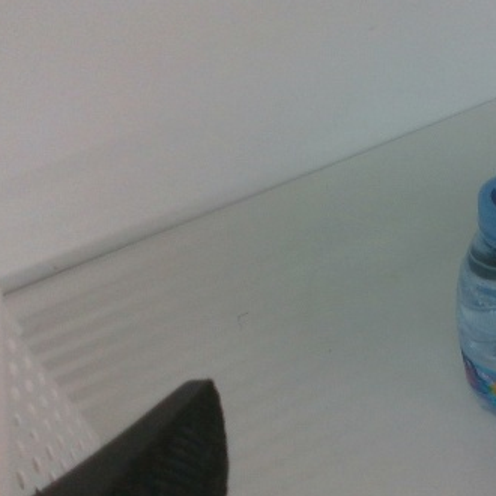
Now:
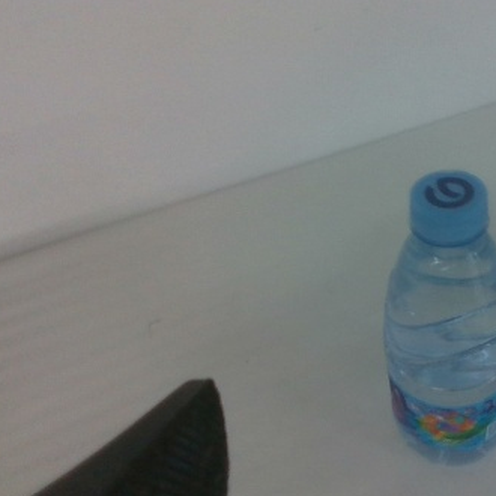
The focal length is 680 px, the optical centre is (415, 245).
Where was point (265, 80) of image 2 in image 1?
[313, 62]
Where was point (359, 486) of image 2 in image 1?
[438, 445]
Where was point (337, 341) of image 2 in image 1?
[404, 312]
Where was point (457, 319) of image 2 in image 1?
out of view
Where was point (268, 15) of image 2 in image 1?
[313, 1]
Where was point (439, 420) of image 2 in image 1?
out of view
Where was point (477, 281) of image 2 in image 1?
out of view
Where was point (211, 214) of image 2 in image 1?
[272, 193]
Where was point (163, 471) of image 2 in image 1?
on the gripper
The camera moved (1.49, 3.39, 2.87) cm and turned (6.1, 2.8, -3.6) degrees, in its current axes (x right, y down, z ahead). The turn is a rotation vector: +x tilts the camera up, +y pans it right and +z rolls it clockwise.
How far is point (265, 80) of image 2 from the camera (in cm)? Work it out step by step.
Match in image 1: (313, 62)
Lens distortion: small
Corrected for the turn = (313, 62) rotated by (-6.1, -2.8, 3.6) degrees = (291, 130)
Shift in y = 130 - 80 = 50 px
Pixels from centre = 130 - 245 = -115 px
Depth = (focal length × move down - pixels from centre × move ahead) / shift = (680 × 3.39 - (-115) × 2.87) / 50 = (2305.2 - (-330.05)) / 50 = 2635.25 / 50 = 52.7 cm
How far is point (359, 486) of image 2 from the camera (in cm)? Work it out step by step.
Match in image 1: (438, 445)
Lens distortion: small
Corrected for the turn = (438, 445) rotated by (-6.1, -2.8, 3.6) degrees = (390, 527)
Shift in y = 527 - 486 = 41 px
Pixels from centre = 527 - 245 = 282 px
Depth = (focal length × move down - pixels from centre × move ahead) / shift = (680 × 3.39 - 282 × 2.87) / 41 = (2305.2 - 809.34) / 41 = 1495.86 / 41 = 36.5 cm
